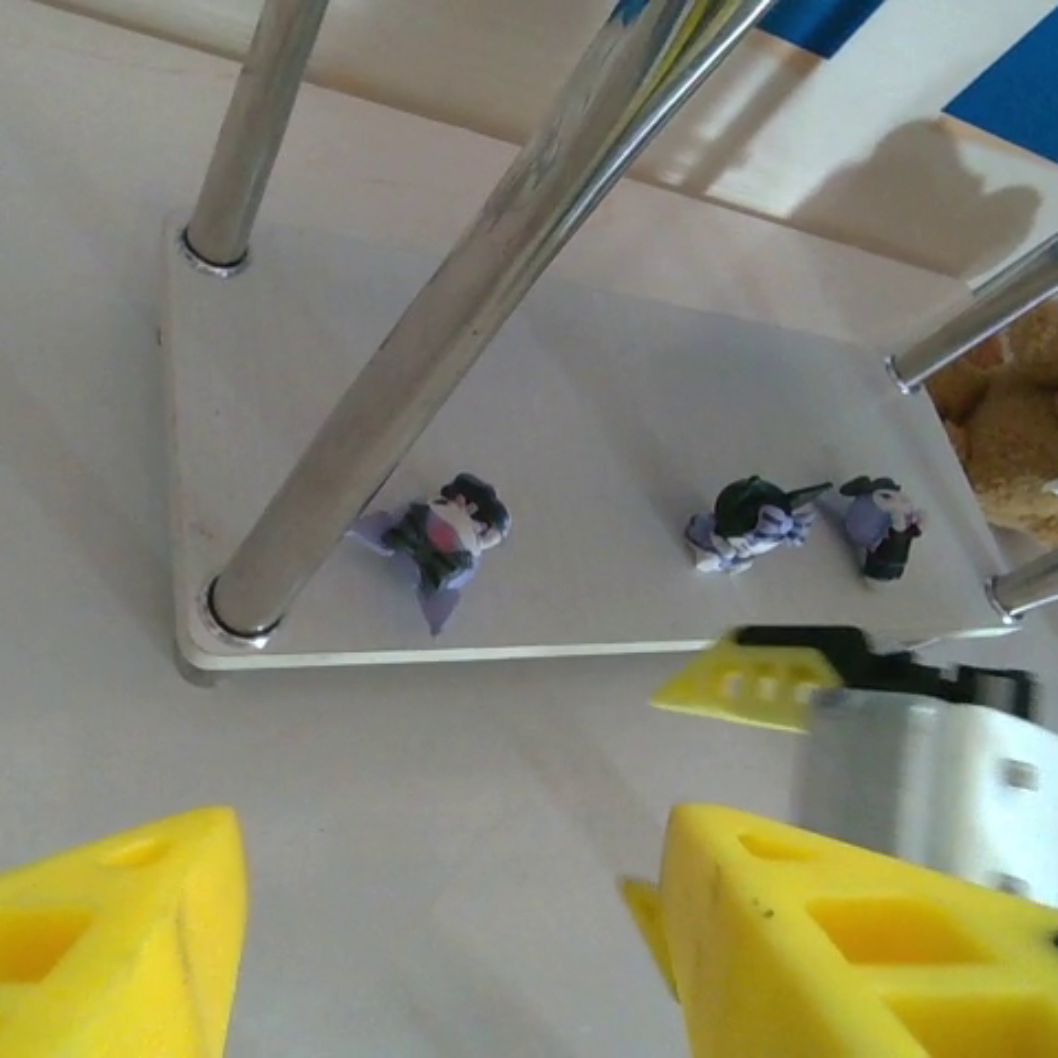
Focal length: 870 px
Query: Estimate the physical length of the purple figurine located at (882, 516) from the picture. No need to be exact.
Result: 5 cm
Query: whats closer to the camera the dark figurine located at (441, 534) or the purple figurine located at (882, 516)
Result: the dark figurine
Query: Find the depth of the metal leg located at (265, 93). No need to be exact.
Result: 31 cm
